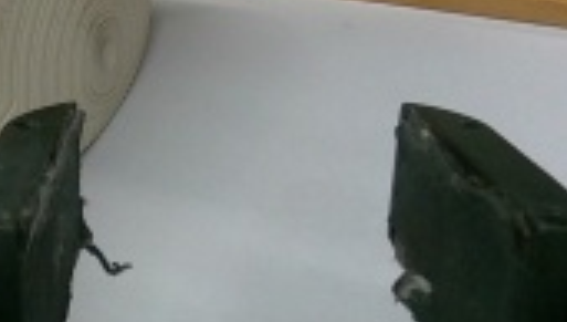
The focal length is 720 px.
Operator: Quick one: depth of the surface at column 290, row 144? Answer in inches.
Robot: 8.2
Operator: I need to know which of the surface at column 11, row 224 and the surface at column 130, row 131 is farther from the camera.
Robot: surface at column 130, row 131
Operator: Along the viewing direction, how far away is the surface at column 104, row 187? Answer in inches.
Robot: 7.9
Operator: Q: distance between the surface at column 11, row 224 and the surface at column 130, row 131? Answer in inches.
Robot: 5.8
